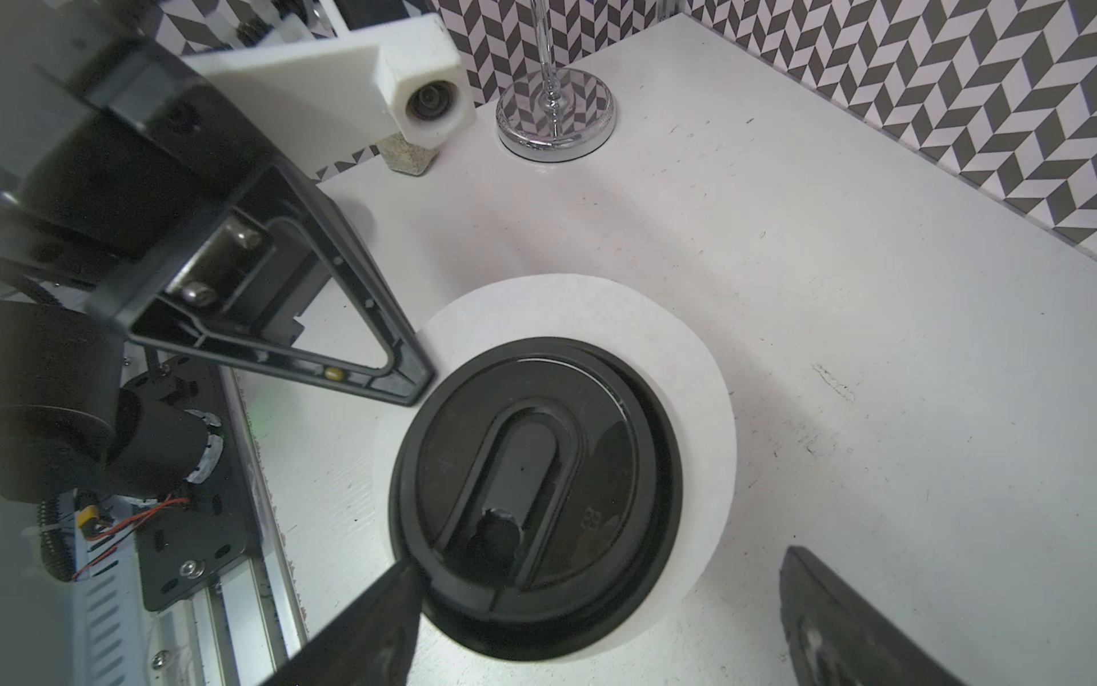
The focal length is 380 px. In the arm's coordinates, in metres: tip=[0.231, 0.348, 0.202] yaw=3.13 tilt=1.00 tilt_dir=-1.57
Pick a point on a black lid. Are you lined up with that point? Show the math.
Black lid: pixel (535, 501)
Going straight down, the gripper lands at: (574, 577)
Error right in the image ≈ -0.011 m
Error up in the image ≈ 0.018 m
Image right, in the arm's axes = (cos(yaw), sin(yaw)) = (cos(3.13), sin(3.13)) = (-1.000, 0.012)
Image up, in the arm's axes = (-sin(yaw), cos(yaw)) = (-0.012, -1.000)
Move = error right * image right + error up * image up = -0.011 * (-1.000, 0.012) + 0.018 * (-0.012, -1.000) = (0.011, -0.018) m
Target = tip + move = (0.231, 0.348) + (0.011, -0.018) = (0.242, 0.330) m
Distance to move = sqrt(0.011^2 + (-0.018)^2) = 0.021 m
Lined up (within 0.02 m)? 0.021 >= 0.02, so no
